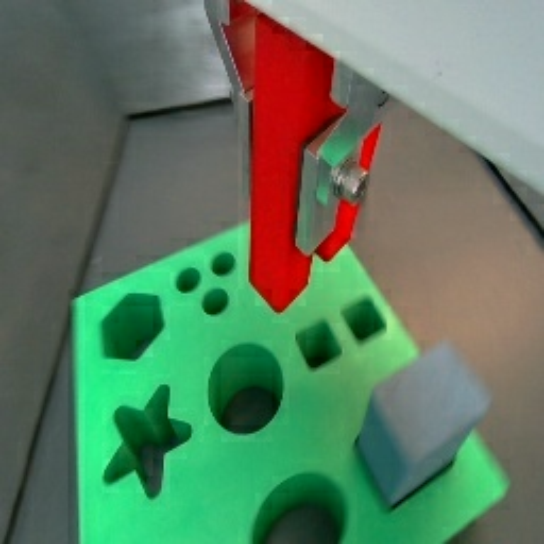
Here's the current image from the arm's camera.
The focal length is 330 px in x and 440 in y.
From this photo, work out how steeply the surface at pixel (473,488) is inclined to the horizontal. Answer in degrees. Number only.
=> 2
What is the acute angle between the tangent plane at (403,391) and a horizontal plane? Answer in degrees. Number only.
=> 1
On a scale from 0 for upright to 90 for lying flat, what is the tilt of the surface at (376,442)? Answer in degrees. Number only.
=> 0
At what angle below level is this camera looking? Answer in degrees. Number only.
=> 47
